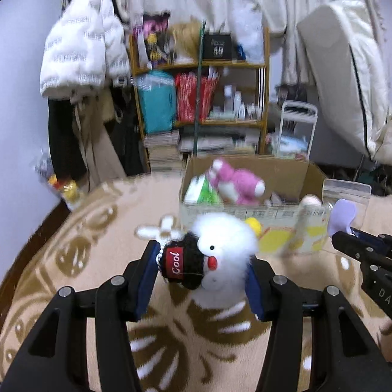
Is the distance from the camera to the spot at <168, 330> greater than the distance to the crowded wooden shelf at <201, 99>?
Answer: no
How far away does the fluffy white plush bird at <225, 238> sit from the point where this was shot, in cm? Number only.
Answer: 9.8
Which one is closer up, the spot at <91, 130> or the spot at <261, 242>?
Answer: spot at <261, 242>
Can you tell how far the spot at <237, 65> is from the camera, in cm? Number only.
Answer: 74.3
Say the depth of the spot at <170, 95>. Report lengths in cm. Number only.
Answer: 82.9
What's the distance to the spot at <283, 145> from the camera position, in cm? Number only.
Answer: 83.4
